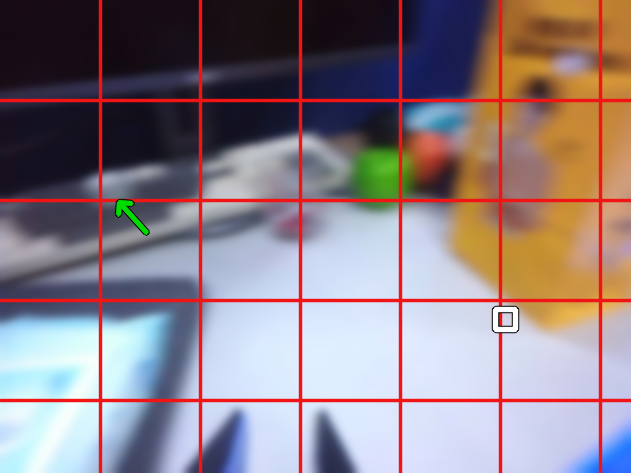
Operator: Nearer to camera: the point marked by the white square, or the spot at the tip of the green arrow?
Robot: point marked by the white square
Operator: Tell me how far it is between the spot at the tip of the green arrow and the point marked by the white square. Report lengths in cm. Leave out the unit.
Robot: 43.3
